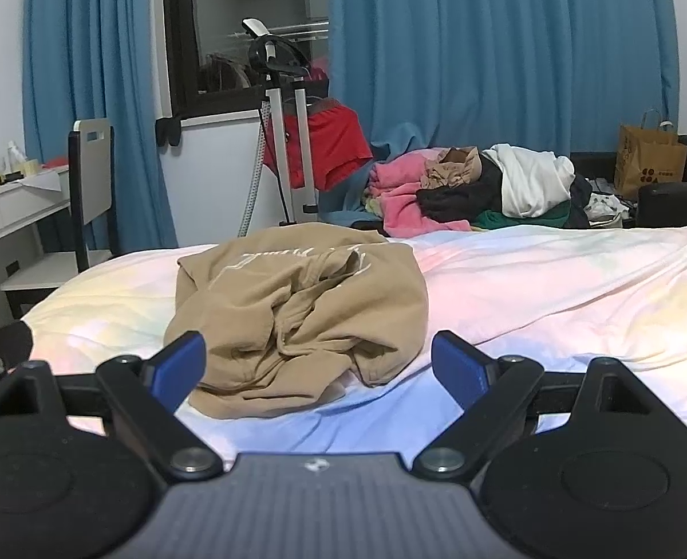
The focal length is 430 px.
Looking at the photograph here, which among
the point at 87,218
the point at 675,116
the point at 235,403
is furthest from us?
the point at 675,116

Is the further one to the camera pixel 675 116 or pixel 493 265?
pixel 675 116

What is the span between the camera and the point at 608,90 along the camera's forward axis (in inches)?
55.65

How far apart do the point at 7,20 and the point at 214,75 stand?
3.625 feet

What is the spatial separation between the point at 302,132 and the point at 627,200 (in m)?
1.25

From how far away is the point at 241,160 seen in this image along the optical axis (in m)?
1.66

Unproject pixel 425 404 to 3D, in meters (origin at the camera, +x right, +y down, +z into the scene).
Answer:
(0.073, 0.111, 0.362)

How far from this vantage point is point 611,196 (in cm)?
130.8

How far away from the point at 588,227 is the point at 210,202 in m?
1.45

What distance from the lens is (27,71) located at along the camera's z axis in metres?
1.40

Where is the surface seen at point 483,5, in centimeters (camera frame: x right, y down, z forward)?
(56.0, -103.3, 132.6)

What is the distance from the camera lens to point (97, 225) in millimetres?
1481

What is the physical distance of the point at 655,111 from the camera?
142.0 centimetres

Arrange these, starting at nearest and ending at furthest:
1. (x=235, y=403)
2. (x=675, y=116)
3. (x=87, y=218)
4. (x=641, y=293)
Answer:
(x=235, y=403), (x=641, y=293), (x=87, y=218), (x=675, y=116)

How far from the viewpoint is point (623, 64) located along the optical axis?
1356mm

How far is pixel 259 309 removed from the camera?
37.9cm

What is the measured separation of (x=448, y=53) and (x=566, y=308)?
1.32 metres

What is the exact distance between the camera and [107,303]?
0.52 m

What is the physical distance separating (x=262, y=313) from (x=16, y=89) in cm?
196.6

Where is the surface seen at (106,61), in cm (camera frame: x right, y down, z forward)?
(-98.8, -89.3, 140.5)

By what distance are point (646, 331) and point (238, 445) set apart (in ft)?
1.47

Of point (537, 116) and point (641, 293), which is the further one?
point (537, 116)
